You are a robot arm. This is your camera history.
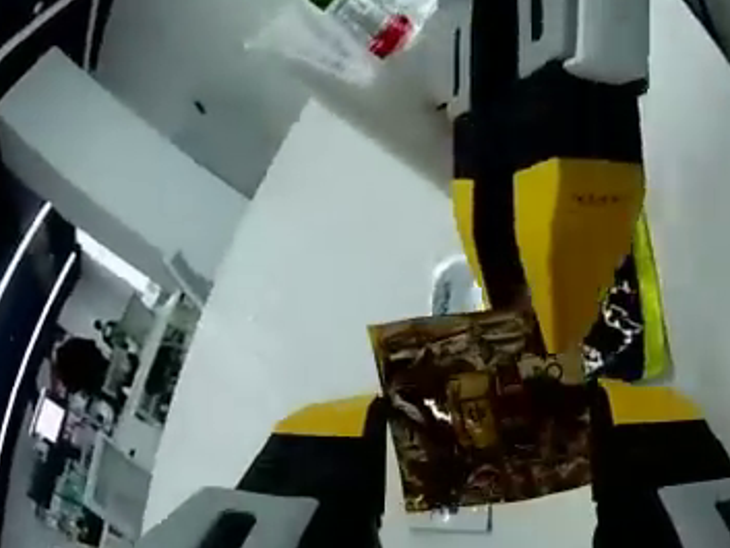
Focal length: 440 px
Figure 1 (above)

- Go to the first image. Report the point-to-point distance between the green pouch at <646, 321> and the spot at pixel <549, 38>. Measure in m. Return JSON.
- {"result_m": 0.134}
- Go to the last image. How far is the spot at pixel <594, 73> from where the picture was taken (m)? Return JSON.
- {"result_m": 0.071}
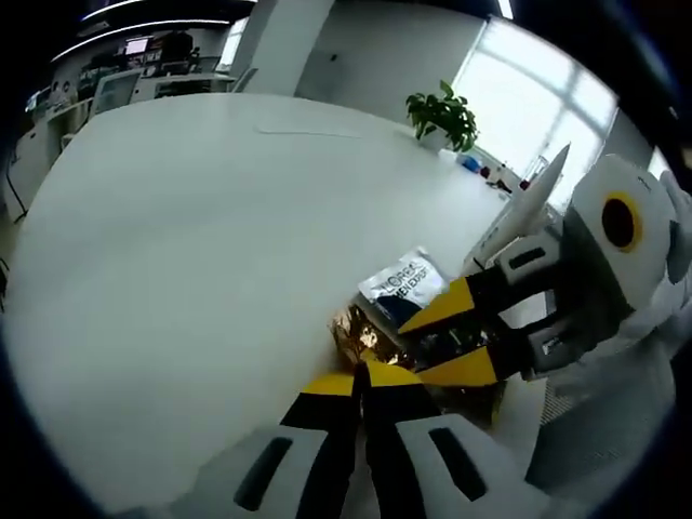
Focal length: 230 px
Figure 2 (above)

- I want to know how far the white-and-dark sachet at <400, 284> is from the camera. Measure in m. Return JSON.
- {"result_m": 0.186}
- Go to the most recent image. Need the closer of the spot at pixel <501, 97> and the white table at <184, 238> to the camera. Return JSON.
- {"result": "white table at <184, 238>"}
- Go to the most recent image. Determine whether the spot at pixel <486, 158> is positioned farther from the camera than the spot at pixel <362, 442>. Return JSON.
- {"result": true}
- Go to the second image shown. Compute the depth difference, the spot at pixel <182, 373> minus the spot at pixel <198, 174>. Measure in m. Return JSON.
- {"result_m": -0.120}
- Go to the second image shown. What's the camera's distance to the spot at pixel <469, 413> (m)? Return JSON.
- {"result_m": 0.121}
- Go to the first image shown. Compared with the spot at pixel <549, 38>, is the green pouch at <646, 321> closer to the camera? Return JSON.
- {"result": false}
